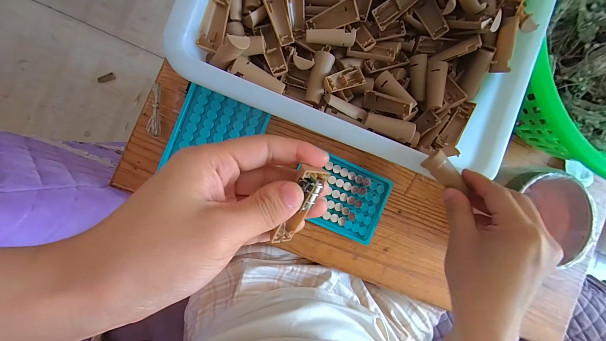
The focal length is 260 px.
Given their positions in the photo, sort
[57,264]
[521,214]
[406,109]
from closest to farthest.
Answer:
[57,264], [521,214], [406,109]

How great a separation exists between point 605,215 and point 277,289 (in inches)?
20.69

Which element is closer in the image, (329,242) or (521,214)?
(521,214)

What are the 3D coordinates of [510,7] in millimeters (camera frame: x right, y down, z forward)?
(197, -155, 245)

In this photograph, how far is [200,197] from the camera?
0.377 ft

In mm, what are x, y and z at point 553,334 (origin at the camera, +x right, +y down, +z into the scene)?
(383, 251, 394)

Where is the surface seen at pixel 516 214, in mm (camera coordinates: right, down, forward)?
(153, 32, 184)

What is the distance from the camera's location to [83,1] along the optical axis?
0.741m

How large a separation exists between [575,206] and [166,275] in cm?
45.0

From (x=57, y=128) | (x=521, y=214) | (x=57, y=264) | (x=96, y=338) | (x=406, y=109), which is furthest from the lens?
(x=57, y=128)

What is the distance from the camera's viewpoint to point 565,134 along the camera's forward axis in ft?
0.888

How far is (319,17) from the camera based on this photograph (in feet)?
0.827

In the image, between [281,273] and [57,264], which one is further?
[281,273]

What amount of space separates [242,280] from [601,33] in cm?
50.2

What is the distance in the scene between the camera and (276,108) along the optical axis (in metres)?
0.222

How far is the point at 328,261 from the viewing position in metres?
0.356

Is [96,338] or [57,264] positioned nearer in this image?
[57,264]

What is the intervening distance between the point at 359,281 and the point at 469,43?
0.334m

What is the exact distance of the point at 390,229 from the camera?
36.7 centimetres

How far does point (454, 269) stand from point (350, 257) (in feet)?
0.566

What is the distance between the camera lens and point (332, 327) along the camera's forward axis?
0.317 m

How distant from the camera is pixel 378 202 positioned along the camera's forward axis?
0.356 meters

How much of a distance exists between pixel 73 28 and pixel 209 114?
2.563 feet
